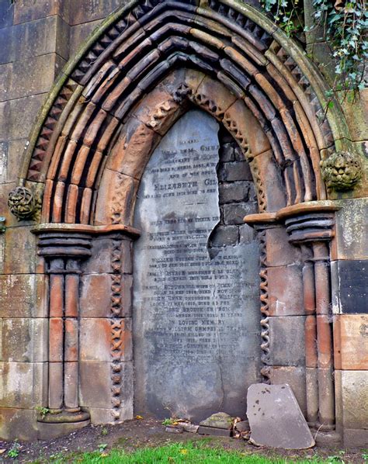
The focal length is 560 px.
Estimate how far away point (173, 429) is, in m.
5.566
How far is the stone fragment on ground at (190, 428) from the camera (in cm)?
553.5
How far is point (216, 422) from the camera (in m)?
5.383
